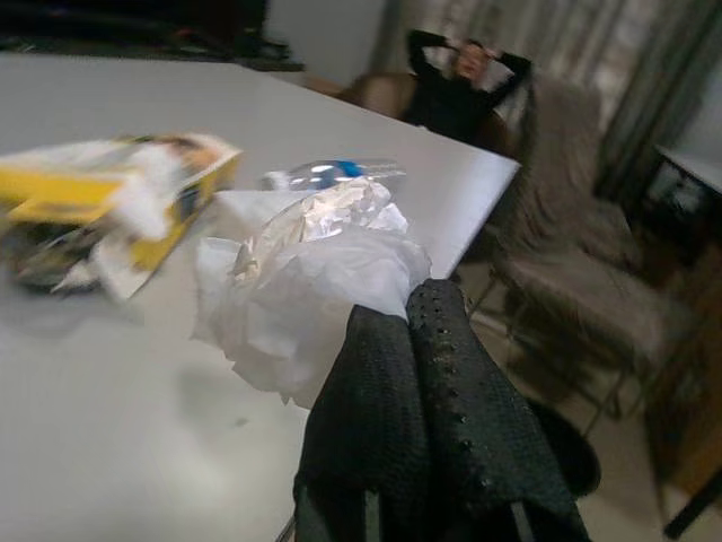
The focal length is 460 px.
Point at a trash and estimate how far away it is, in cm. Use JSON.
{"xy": [279, 290], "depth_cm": 10.1}
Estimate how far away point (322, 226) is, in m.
0.12
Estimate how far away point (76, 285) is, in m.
0.26
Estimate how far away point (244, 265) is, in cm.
11.9
